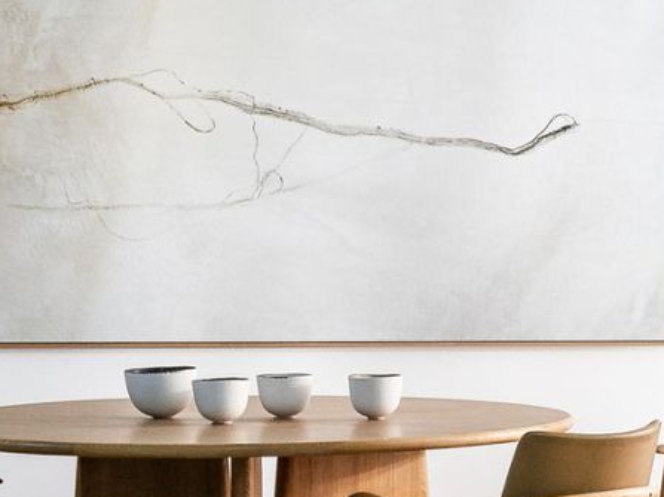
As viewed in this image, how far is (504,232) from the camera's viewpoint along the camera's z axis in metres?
4.98

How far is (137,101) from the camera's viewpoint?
203 inches

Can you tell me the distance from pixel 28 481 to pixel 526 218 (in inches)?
77.5

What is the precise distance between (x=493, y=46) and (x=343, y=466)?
1978mm

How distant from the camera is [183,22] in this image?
5.14m

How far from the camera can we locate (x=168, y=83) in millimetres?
5144

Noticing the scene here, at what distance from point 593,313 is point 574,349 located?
0.15 metres

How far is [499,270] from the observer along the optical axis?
498 centimetres

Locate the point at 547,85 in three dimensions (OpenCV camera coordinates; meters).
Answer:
(0.75, -0.57, 4.98)

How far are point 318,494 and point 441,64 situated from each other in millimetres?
1984

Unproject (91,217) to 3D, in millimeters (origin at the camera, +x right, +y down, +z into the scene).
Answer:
(-818, -104, 5156)

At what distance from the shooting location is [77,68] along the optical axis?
5183 mm

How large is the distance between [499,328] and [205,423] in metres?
1.74

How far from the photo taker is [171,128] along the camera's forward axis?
202 inches

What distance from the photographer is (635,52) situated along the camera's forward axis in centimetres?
494

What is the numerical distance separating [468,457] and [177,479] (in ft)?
5.65

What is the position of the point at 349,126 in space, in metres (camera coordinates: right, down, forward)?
(0.07, -0.42, 5.05)

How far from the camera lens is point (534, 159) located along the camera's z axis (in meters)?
4.98
